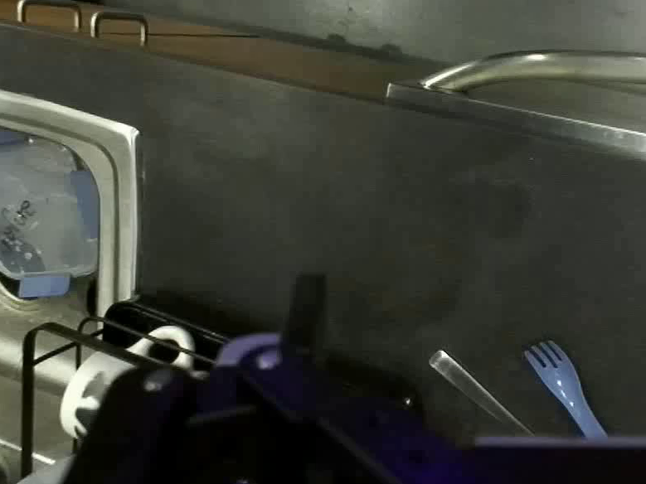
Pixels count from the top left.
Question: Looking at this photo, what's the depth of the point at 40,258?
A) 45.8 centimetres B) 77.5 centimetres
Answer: B

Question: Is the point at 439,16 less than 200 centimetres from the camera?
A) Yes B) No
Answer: A

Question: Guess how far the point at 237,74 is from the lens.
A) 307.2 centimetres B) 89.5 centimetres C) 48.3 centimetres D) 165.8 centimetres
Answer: C

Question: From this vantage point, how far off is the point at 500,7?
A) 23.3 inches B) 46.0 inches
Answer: B

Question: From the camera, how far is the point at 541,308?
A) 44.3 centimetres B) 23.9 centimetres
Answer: A

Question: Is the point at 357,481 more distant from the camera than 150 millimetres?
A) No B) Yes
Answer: A

